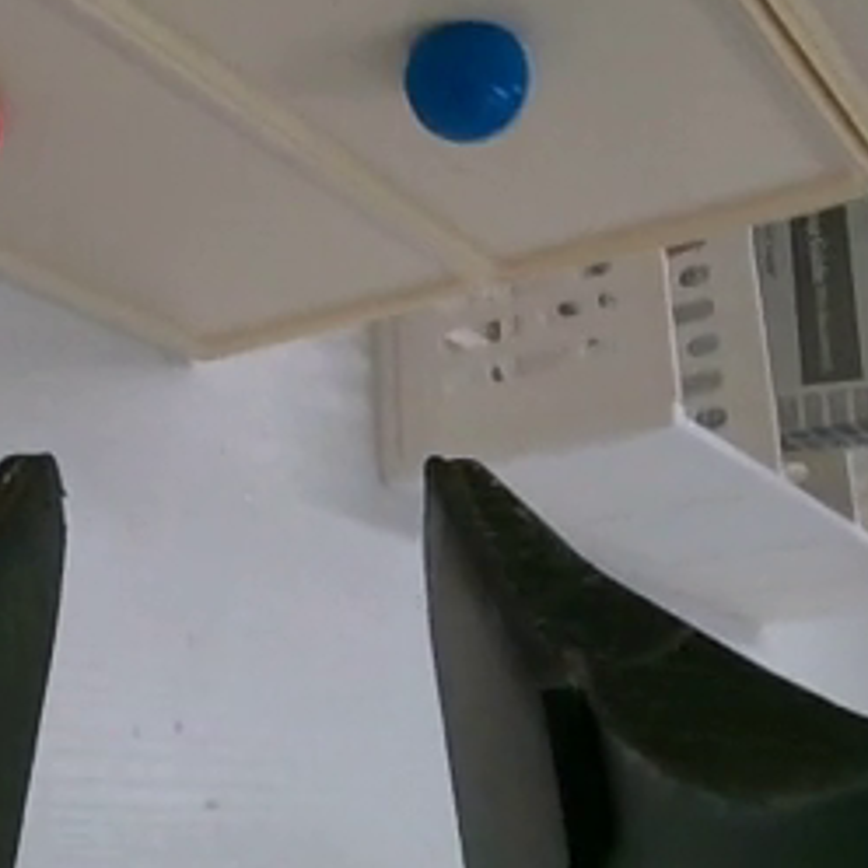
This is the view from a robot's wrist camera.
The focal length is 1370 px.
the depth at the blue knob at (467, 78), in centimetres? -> 20.4 centimetres
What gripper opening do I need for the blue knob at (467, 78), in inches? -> 0.7 inches
